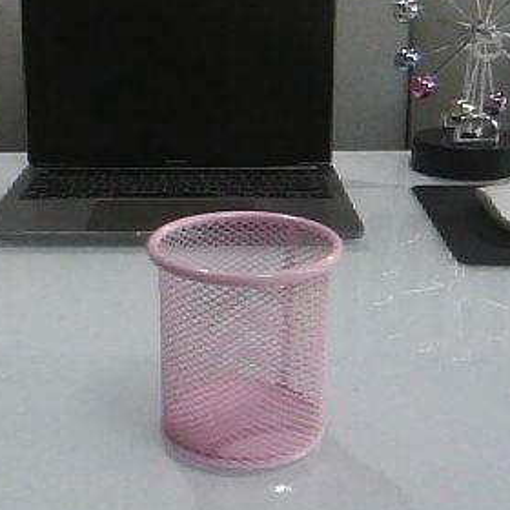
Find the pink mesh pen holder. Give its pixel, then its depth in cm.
(244, 295), 38.1 cm
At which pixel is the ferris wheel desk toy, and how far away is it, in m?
(470, 144), 0.856 m
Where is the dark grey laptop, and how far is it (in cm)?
(161, 86), 87.3 cm
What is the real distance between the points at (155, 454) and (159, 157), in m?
0.511
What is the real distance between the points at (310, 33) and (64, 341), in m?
0.466
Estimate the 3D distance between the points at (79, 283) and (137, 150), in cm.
29.7
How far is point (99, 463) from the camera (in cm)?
42.1
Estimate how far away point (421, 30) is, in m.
1.142
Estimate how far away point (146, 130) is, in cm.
88.2
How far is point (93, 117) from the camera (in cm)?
87.5
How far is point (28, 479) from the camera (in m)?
0.409
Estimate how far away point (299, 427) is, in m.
0.423
